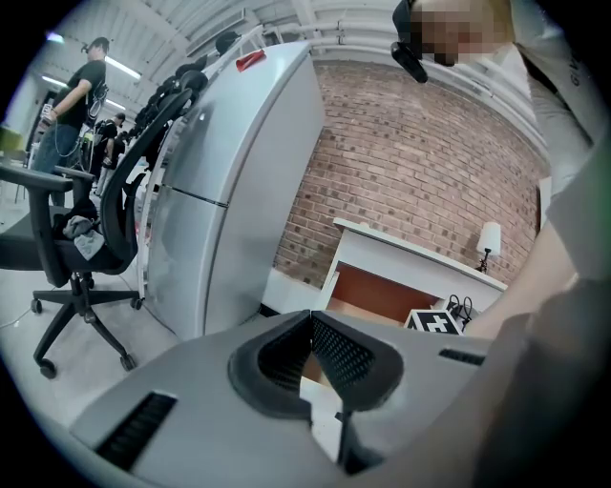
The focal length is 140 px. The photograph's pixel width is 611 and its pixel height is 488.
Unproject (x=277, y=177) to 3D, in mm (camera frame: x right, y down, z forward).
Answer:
(-143, -296, 626)

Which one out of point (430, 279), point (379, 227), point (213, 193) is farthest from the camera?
point (379, 227)

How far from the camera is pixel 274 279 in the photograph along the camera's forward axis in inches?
38.05

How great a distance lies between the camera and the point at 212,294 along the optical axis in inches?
18.87

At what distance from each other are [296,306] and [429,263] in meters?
0.835

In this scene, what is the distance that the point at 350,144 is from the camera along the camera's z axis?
85.6 cm

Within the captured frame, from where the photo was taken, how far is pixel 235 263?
1.849ft

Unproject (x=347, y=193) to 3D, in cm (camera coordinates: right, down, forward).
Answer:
(24.8, -30.2, 86.6)

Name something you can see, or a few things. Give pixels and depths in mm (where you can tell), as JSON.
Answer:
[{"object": "small lamp", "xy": [489, 237]}, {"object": "person", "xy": [80, 87]}, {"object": "brick wall", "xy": [430, 180], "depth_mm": 723}]

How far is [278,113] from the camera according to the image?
44.1 centimetres

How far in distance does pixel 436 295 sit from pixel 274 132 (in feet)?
2.448

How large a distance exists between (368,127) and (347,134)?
0.173 metres

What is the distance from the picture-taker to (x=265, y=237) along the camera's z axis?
73.5cm

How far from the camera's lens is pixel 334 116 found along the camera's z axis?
0.883 m

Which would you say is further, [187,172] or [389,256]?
[187,172]

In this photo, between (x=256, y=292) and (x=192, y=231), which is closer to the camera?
(x=192, y=231)

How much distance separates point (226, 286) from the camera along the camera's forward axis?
0.552m

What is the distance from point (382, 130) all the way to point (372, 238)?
0.986 m
